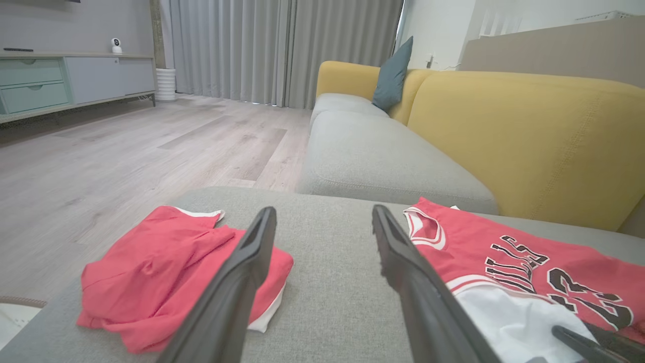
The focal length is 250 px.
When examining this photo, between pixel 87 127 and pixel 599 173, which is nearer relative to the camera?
pixel 599 173

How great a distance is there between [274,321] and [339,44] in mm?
3740

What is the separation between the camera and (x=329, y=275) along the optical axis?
0.29 meters

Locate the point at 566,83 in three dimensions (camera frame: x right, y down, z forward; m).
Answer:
(0.637, -0.285, 0.612)

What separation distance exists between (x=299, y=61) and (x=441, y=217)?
3.54 meters

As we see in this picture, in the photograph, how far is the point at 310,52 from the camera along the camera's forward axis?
3.34 m

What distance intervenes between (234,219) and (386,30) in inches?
146.78

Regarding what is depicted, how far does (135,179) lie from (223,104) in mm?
2278

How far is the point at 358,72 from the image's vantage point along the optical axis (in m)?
2.62

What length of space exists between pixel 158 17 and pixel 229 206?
3.35 metres

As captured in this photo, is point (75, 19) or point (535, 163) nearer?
point (535, 163)

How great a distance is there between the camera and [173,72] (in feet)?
9.28

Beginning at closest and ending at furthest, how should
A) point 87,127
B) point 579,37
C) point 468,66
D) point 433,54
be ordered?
1. point 579,37
2. point 468,66
3. point 87,127
4. point 433,54

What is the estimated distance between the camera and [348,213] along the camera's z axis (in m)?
0.43

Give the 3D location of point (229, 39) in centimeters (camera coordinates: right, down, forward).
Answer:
(-125.8, -207.0, 327.6)

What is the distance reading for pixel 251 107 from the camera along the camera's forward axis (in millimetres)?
3225

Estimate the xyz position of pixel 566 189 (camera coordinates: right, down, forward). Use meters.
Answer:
(0.603, -0.008, 0.585)

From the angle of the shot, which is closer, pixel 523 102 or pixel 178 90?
pixel 523 102

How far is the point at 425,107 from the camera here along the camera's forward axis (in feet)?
4.46

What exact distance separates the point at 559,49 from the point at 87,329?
1.51m

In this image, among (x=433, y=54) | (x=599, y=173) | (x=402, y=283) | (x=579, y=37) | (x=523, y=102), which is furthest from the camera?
(x=433, y=54)

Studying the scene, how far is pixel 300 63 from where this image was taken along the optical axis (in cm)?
339.3

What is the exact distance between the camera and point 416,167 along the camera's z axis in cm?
73.3
